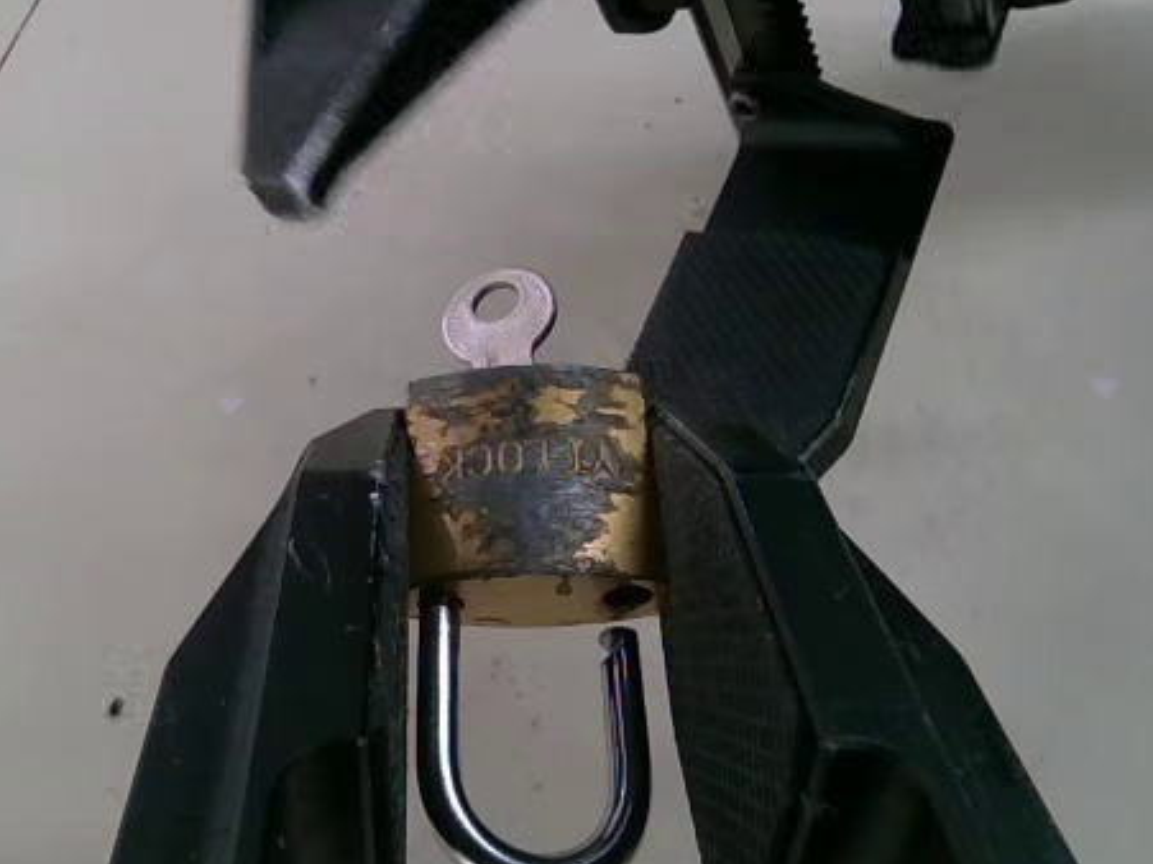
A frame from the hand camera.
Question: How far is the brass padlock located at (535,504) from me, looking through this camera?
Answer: ~89 mm

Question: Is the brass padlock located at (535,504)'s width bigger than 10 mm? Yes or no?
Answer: Yes

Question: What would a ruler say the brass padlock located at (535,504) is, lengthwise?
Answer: ~37 mm

